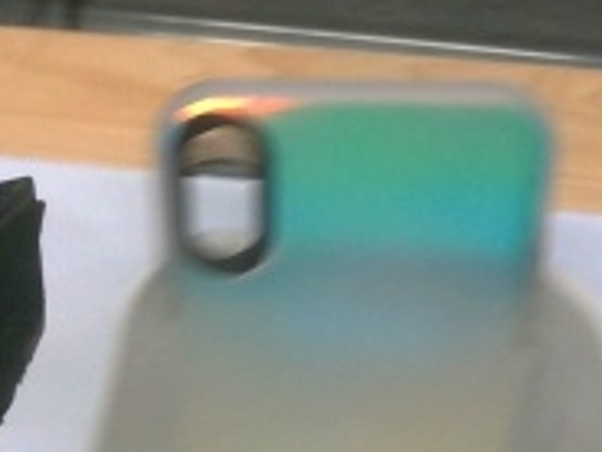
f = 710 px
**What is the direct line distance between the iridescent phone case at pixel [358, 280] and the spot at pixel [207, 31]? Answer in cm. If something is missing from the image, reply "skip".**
approximately 117.1 cm

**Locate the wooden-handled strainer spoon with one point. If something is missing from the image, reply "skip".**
skip

